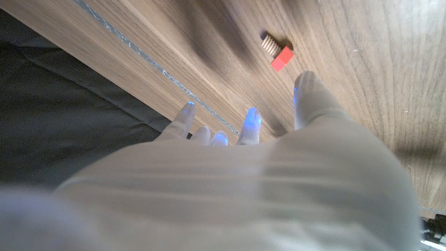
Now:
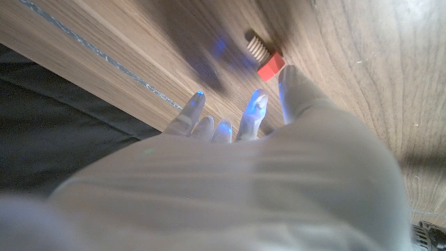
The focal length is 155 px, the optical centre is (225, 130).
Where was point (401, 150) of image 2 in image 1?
[394, 137]
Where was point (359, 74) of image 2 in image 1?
[355, 61]
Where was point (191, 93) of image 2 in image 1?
[204, 80]
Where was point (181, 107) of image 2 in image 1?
[193, 94]
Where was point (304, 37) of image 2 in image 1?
[309, 27]
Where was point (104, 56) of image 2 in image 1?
[128, 42]
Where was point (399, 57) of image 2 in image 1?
[388, 46]
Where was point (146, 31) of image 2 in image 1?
[171, 19]
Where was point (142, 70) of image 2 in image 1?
[161, 57]
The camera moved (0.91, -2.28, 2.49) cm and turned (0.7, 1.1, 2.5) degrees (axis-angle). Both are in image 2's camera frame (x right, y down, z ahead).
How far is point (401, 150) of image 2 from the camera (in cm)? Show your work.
Match in image 1: (394, 137)
Lens distortion: small
Without the rotation = (394, 137) rotated by (-0.7, -1.1, -2.5) degrees = (388, 132)
Shift in y = 132 - 150 = -18 px
Pixels from centre = 132 - 130 = 2 px
Depth = (focal length · move down - pixels from centre · move ahead) / shift = (155 · (-2.28) - 2 · 2.49) / (-18) = (-353.4 - 4.98) / (-18) = -358.38 / (-18) = 19.9 cm
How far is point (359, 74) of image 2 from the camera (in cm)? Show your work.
Match in image 1: (355, 61)
Lens distortion: small, but non-square pixels can throw off triangulation
Depth by eye ≈ 13.4 cm
